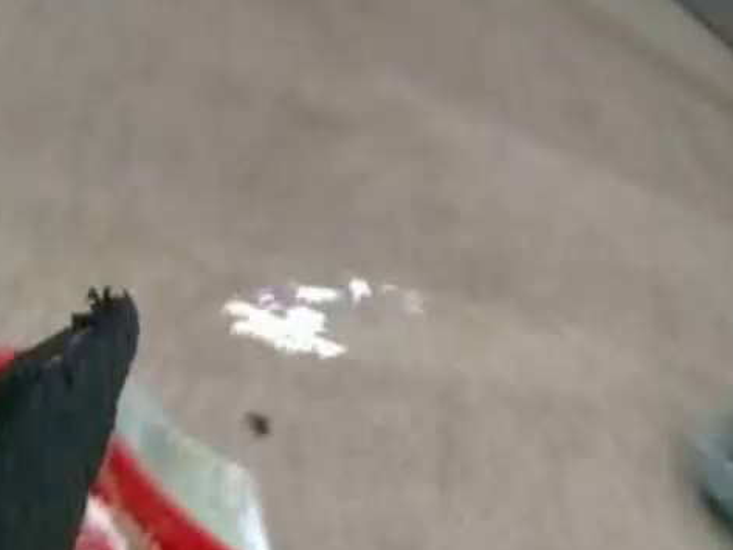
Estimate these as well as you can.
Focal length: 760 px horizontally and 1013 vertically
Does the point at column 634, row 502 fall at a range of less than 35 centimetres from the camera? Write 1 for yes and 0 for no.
0
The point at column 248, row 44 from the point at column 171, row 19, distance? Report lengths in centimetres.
About 5.0 centimetres
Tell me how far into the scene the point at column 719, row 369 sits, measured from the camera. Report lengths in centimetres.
About 63.5 centimetres
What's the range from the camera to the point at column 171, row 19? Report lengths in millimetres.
About 437 millimetres
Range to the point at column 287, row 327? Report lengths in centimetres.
About 38.8 centimetres
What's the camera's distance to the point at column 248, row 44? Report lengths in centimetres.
About 46.8 centimetres
